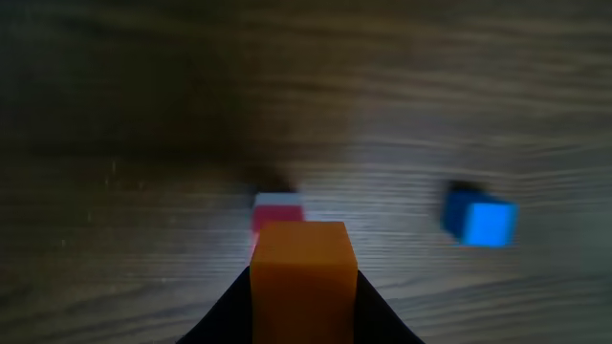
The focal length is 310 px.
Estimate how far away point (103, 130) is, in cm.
17.9
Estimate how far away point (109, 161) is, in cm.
18.3
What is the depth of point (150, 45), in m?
0.172
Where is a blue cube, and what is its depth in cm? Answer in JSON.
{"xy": [479, 216], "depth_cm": 17.7}
